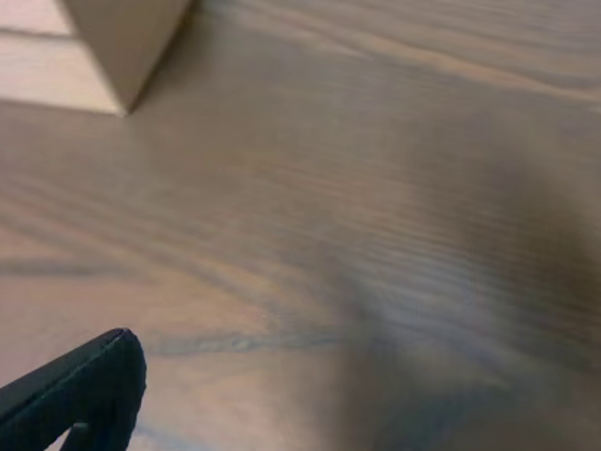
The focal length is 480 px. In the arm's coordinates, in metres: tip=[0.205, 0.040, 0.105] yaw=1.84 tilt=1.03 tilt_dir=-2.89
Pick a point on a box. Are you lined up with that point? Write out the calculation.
Box: at (44, 8)
Where the gripper would land if it went straight down: (359, 442)
Error right in the picture ≈ -0.147 m
Error up in the picture ≈ 0.163 m
Picture right, in the arm's axes = (cos(yaw), sin(yaw)) = (cos(1.84), sin(1.84)) = (-0.266, 0.964)
Picture up, in the arm's axes = (-sin(yaw), cos(yaw)) = (-0.964, -0.266)
Move = error right × picture right + error up × picture up = -0.147 × (-0.266, 0.964) + 0.163 × (-0.964, -0.266) = (-0.118, -0.185) m
Target = tip + move = (0.205, 0.040) + (-0.118, -0.185) = (0.087, -0.145) m
Length of the move = √((-0.118)² + (-0.185)²) = 0.219 m
Lined up (within 0.02 m)? 0.219 ≥ 0.02, so no
